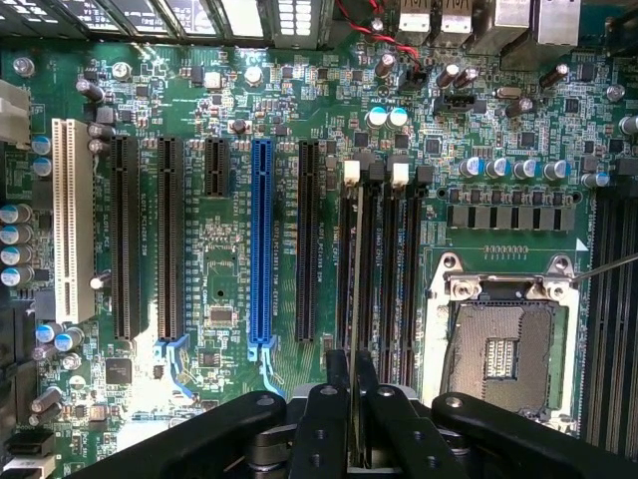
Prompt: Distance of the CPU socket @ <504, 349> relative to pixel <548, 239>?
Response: Close to 57mm.

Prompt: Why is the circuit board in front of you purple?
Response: It isn't purple; it's green.

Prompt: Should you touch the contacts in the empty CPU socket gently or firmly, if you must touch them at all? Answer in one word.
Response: Gently

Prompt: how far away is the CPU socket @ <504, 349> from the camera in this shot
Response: It's about 189mm away.

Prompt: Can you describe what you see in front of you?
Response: A computer motherboard fills most of the view, with a row of expansion slots, memory slots, many capacitors and an open processor socket. Metal ports and brackets line the top edge. Black gripper fingers reach in from the bottom, near the memory slots.

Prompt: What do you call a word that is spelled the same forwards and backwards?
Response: A palindrome

